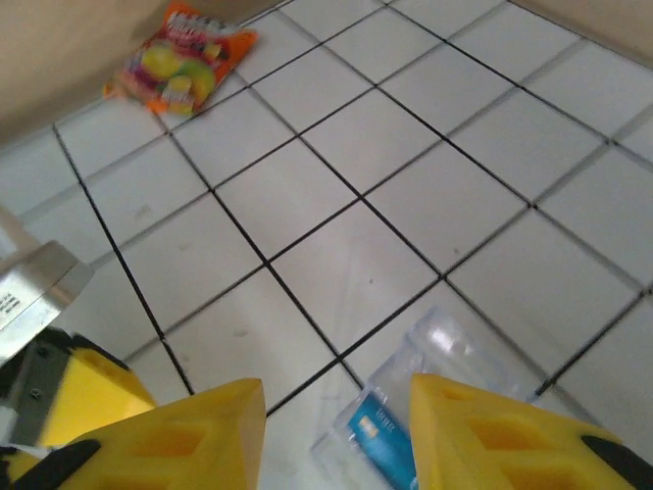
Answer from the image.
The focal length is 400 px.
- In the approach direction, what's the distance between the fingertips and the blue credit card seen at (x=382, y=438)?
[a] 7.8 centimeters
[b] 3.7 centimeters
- a
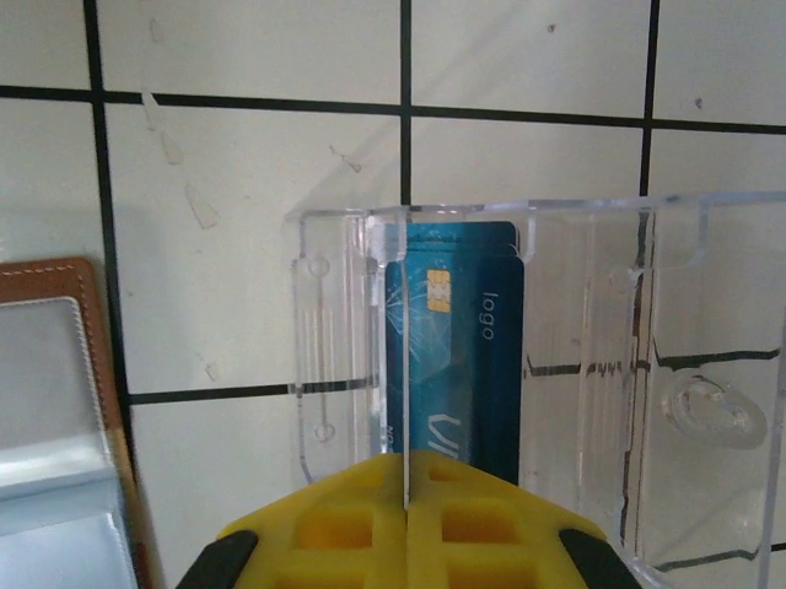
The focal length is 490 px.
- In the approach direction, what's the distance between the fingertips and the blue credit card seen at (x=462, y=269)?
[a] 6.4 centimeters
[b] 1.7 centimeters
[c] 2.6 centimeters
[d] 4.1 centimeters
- d
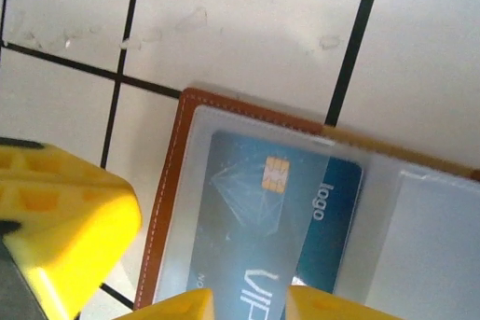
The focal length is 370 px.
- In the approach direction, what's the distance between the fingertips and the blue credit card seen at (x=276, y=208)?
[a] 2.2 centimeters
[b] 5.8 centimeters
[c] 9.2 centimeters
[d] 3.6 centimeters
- d
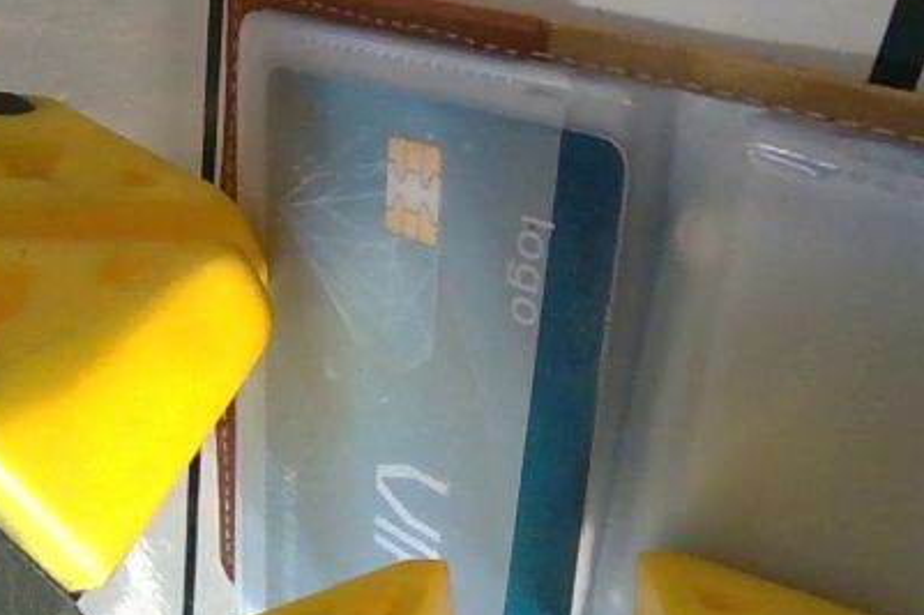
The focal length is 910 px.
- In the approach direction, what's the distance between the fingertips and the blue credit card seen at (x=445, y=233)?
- 2.3 centimeters
